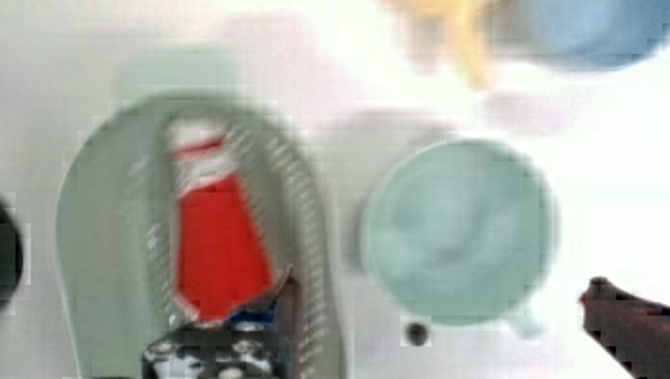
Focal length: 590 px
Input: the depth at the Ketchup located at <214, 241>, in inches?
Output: About 15.7 inches from the camera.
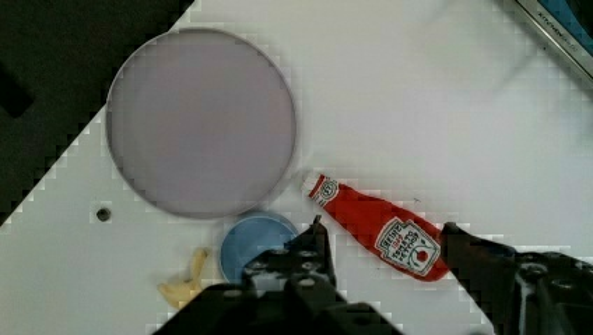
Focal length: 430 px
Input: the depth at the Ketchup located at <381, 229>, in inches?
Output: About 21.5 inches from the camera.
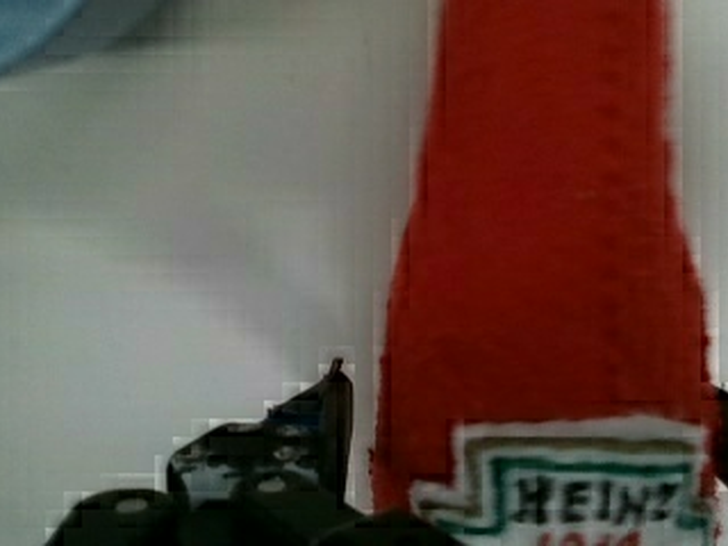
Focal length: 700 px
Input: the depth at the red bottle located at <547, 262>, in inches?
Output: About 5.6 inches from the camera.
